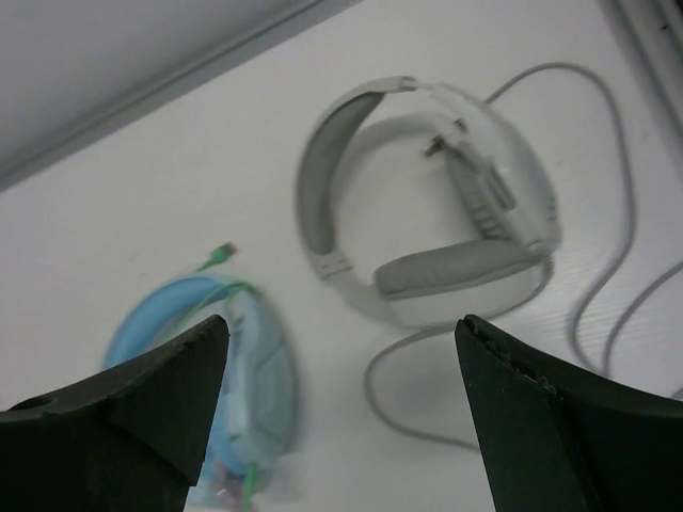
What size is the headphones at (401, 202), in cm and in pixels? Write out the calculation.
Real span: about 20.4 cm
Edges: (298, 219), (548, 180)
Apparent span = sqrt((548 - 298)^2 + (219 - 180)^2) = 253 px
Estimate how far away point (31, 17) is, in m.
0.46
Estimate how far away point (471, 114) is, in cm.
28.6
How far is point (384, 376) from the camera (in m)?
0.37
